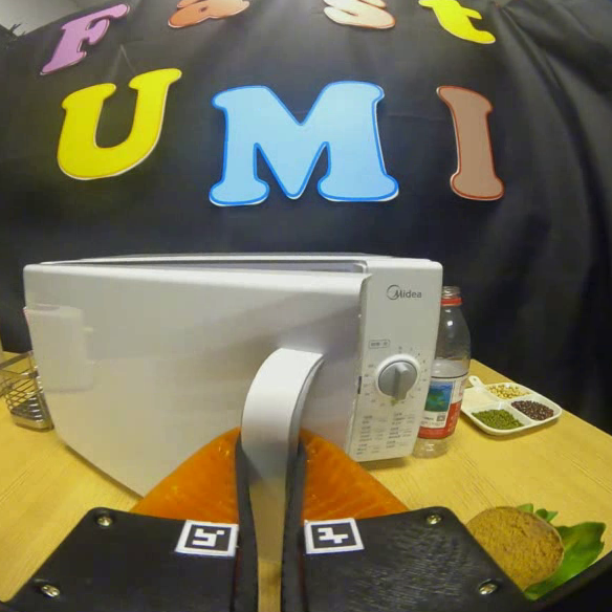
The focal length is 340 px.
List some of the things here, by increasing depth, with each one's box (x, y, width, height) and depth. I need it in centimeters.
plastic bottle: [413, 286, 58, 172], 29.7 cm
white divided plate: [461, 376, 103, 60], 42.2 cm
blue letter: [210, 82, 188, 124], 55.4 cm
yellow letter: [58, 68, 124, 112], 59.5 cm

